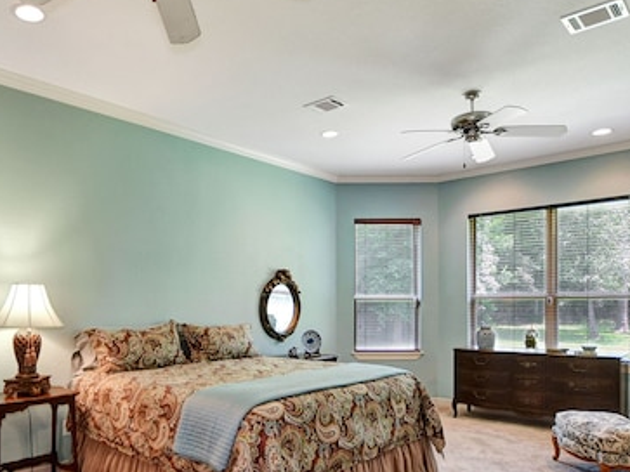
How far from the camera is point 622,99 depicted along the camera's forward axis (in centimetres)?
445

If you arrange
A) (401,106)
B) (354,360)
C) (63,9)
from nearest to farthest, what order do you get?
(63,9) < (401,106) < (354,360)

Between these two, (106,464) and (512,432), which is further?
(512,432)

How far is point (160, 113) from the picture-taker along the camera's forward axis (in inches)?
166

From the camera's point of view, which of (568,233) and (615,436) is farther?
(568,233)

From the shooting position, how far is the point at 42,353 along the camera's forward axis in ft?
10.7

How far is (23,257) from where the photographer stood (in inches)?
129

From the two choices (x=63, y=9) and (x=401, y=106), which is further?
(x=401, y=106)

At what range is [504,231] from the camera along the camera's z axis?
20.7 feet

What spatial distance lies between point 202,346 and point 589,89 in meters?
3.48

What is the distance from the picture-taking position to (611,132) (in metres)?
5.33

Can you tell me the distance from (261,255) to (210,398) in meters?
2.88

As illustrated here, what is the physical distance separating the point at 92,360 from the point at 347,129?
2.98 meters

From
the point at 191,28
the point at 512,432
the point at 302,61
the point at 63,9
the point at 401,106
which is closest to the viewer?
the point at 191,28

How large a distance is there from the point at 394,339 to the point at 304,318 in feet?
4.26

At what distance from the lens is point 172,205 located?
4.44 metres

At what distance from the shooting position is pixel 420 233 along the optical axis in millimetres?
6667

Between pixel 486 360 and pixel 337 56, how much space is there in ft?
12.4

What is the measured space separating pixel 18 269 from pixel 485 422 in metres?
4.83

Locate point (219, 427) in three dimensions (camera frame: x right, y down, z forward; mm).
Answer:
(-483, 968, 2415)

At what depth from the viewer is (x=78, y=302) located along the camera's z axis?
3.57m

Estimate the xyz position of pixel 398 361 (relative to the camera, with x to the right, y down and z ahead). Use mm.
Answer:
(984, 1574, 6379)

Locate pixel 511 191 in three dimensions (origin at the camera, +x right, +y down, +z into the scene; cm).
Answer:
(214, -46, 627)
